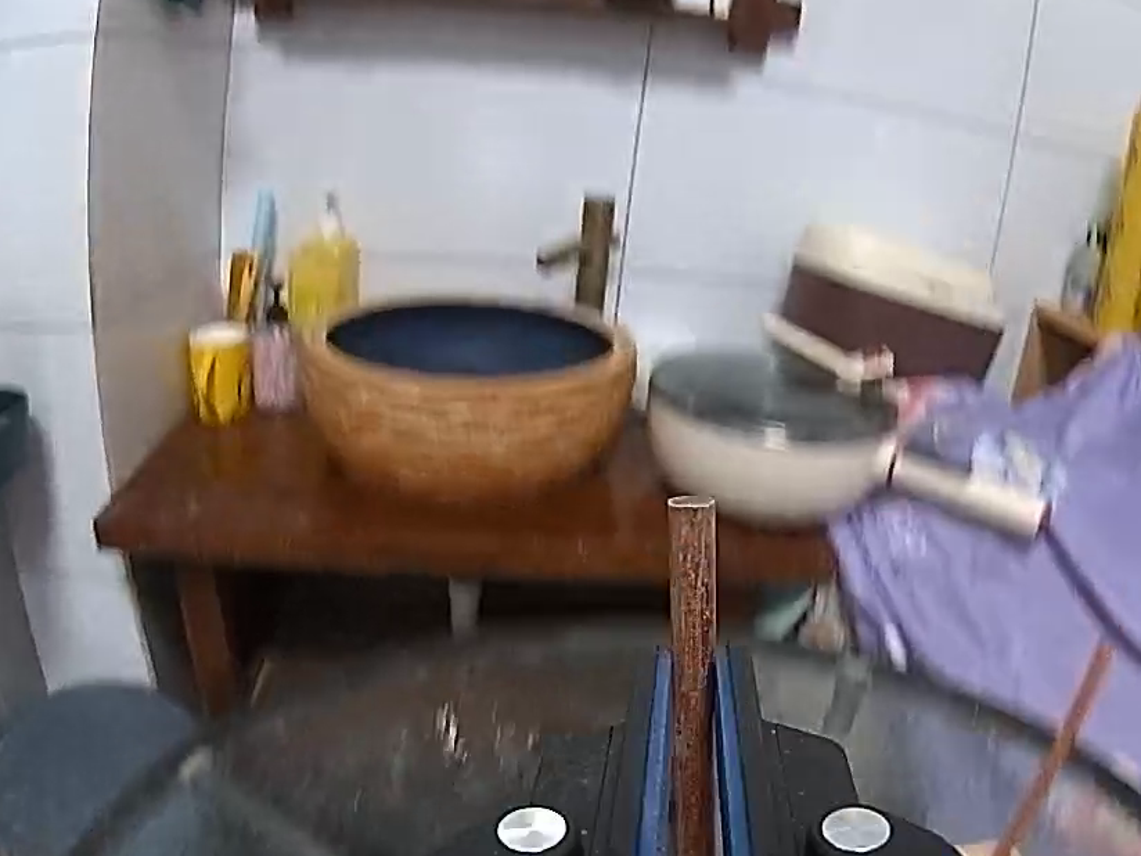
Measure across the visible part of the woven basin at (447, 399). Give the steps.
Real size ~ 34.7 cm
Edge pixels: (306, 400), (627, 400)
Apparent size = 627 - 306 = 321 px
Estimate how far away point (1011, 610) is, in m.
0.86
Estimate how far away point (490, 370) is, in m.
1.07
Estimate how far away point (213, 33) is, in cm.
88.9
